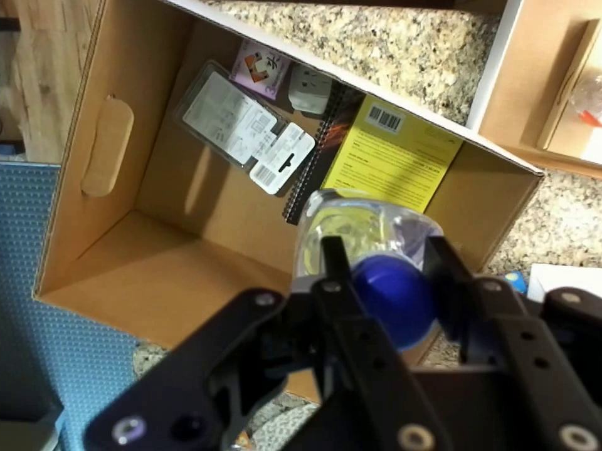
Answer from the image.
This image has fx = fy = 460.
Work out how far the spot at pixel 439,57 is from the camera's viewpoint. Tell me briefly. The spot at pixel 439,57 appears at a camera distance of 59.7 centimeters.
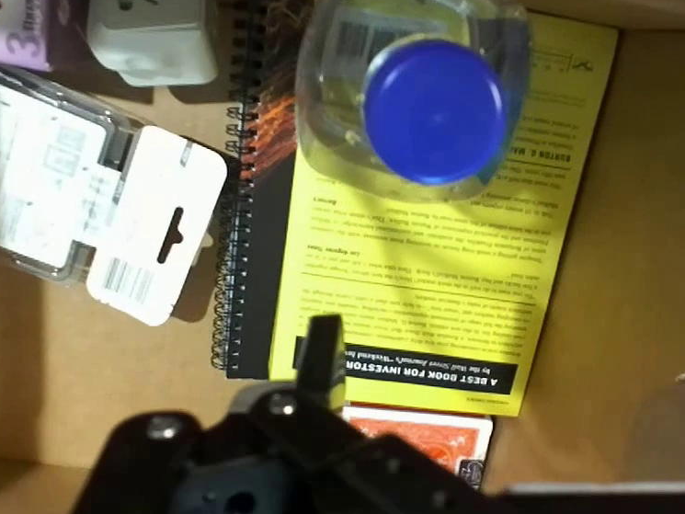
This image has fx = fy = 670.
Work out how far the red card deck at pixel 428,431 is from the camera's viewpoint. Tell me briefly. The red card deck at pixel 428,431 appears at a camera distance of 40.2 centimeters.
